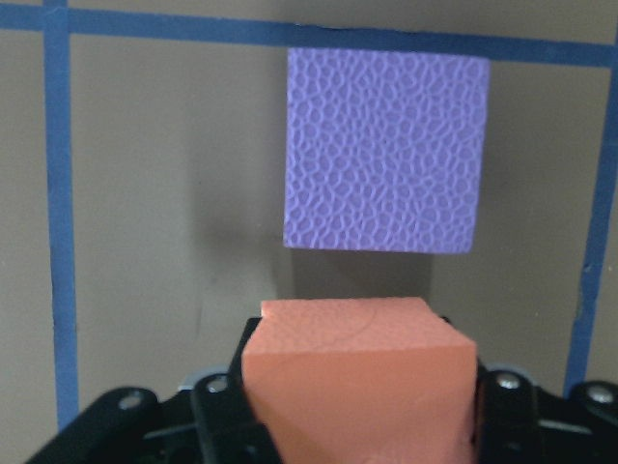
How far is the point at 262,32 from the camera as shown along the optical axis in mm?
188

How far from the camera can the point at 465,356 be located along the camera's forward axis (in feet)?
0.404

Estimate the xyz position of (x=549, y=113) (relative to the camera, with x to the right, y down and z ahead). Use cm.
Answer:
(10.4, -5.2, 20.1)

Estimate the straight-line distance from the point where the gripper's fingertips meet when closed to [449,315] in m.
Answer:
0.074

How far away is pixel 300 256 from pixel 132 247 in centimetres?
7.4

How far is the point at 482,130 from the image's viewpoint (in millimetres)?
134

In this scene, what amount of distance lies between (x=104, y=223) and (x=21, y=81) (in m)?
0.066

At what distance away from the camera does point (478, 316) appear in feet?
0.701

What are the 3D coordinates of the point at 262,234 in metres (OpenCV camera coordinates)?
(-0.024, 0.002, 0.202)

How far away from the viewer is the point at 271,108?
0.193 meters

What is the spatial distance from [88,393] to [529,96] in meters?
0.241

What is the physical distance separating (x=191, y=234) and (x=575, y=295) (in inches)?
7.14

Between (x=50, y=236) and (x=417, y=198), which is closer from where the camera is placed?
(x=417, y=198)

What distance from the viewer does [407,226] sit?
0.138m

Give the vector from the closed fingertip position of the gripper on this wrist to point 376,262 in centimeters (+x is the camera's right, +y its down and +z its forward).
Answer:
(1.6, -2.4, 4.8)

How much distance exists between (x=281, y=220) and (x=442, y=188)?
84mm

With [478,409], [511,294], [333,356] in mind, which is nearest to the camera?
[478,409]

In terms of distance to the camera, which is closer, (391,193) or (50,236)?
(391,193)

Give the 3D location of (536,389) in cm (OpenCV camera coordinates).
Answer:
(5.2, 3.8, 10.7)

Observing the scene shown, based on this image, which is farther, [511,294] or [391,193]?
[511,294]

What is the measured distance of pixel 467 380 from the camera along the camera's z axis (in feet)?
0.375

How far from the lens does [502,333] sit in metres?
0.216

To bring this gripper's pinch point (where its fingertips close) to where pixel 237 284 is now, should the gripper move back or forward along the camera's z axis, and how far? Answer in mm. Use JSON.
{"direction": "forward", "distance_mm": 46}

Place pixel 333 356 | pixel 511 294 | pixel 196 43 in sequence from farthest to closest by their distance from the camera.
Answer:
pixel 511 294, pixel 196 43, pixel 333 356

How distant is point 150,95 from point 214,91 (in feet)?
0.088

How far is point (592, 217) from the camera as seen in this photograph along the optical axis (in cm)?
20.9

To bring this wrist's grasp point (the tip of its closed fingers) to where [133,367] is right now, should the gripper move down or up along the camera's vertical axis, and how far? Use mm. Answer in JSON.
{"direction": "down", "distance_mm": 25}
